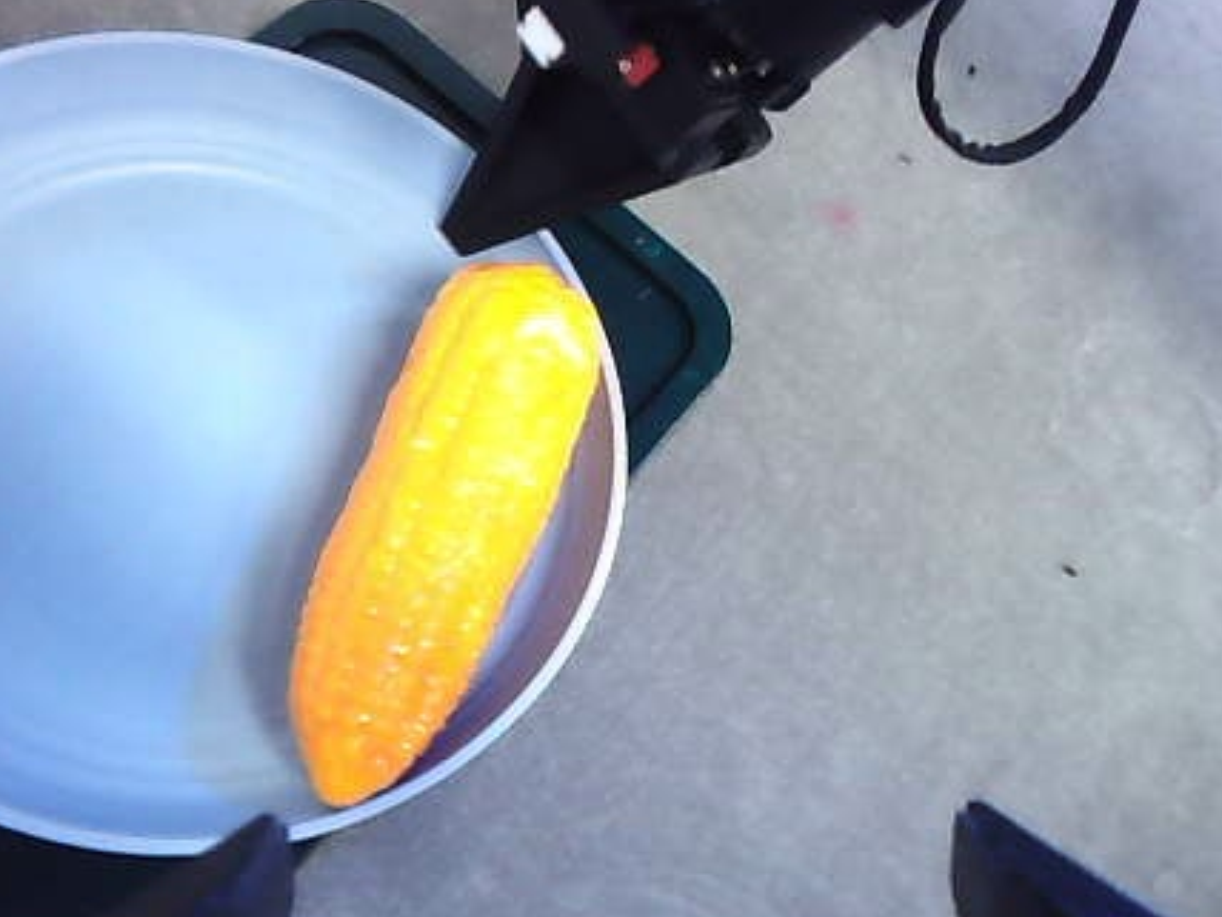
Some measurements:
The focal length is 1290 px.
### Guess the length of the corn. Round it.
13 cm

### Find the distance between the plate near column 64, row 338 and the corn near column 449, row 504. Round it.
12 cm

### Looking at the picture, what's the actual width of the corn? Round it.
4 cm

